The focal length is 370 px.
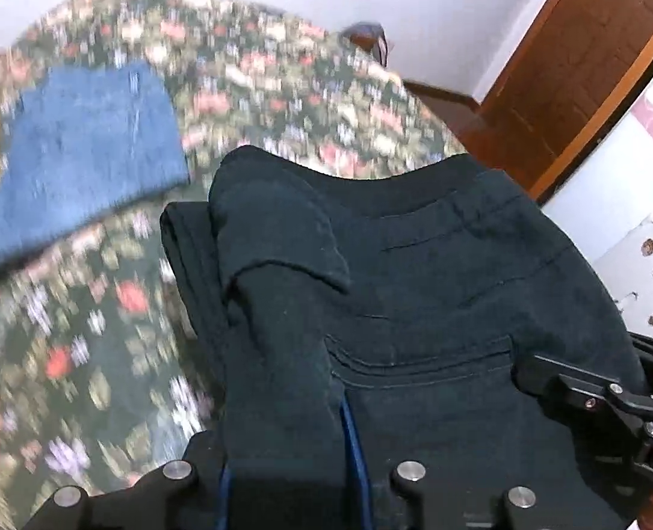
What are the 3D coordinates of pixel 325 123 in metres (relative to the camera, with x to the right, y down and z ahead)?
(0.001, -0.182, 0.449)

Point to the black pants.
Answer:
(414, 293)

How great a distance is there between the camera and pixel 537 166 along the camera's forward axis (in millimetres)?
1890

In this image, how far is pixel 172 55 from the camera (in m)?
0.466

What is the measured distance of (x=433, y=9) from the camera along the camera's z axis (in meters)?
1.525

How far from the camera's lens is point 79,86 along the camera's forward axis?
0.363 meters

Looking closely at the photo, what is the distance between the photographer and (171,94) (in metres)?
0.405

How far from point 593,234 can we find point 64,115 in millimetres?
1586

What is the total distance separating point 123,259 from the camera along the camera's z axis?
8.23 inches

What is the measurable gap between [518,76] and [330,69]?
1995mm

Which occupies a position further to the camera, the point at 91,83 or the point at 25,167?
the point at 91,83

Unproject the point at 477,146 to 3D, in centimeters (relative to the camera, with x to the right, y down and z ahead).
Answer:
(82.3, -65.7, 182.8)

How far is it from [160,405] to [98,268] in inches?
4.14

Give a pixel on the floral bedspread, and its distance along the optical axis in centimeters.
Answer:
(65,342), 17.4 centimeters

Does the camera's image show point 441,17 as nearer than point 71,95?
No

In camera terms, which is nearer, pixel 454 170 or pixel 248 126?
pixel 454 170

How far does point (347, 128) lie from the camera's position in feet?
1.506

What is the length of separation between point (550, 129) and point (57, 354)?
7.644 ft

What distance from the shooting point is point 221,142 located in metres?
0.319
